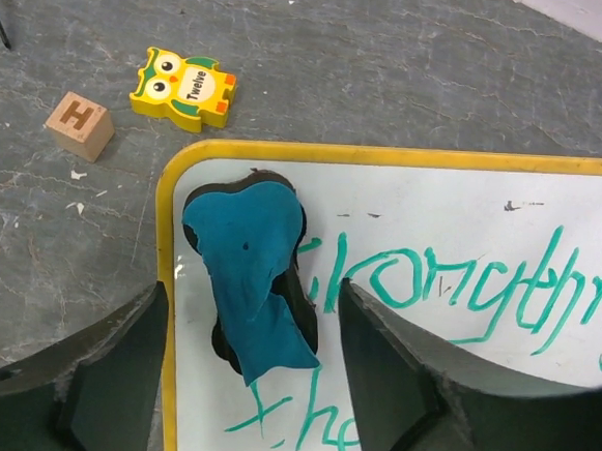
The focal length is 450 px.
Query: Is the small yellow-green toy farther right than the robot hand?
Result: no
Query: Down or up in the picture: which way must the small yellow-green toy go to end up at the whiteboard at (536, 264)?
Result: down
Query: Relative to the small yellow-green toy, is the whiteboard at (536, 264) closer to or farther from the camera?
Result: closer
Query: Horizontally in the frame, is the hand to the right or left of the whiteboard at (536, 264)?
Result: left
